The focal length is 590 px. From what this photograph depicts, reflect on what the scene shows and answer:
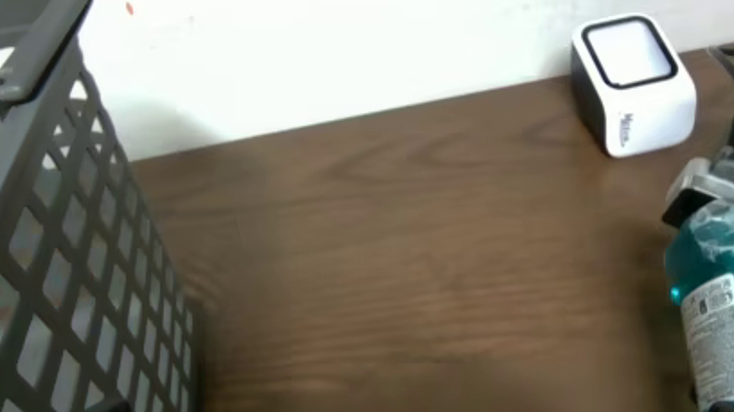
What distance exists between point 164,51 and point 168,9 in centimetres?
4.5

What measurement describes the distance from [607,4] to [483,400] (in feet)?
1.497

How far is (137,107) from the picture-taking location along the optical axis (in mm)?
665

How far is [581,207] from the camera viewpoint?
507 millimetres

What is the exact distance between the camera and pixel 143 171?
67.9 cm

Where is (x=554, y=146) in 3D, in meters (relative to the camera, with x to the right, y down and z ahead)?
(0.189, -0.059, 0.576)

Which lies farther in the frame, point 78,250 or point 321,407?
point 321,407

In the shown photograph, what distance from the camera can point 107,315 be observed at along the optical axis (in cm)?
28.5

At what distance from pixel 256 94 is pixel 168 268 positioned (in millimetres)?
306

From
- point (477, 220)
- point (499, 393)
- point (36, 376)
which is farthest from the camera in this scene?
point (477, 220)

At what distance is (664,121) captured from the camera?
522 millimetres

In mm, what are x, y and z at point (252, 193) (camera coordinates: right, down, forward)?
(-116, -12, 613)

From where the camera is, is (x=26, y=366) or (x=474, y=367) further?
(x=474, y=367)

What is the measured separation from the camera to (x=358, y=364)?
434 millimetres

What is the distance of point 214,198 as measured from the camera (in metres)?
0.617

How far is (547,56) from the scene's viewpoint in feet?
2.150

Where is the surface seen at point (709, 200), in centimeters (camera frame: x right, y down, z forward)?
(18.5, -0.3, 30.2)

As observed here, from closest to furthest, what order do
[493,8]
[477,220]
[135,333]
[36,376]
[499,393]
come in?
[36,376]
[135,333]
[499,393]
[477,220]
[493,8]

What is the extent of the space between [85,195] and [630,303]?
36.8 cm

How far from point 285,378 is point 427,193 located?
22.2 centimetres

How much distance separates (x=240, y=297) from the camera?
50.8 centimetres

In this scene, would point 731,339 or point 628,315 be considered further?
point 628,315

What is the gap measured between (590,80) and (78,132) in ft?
1.404
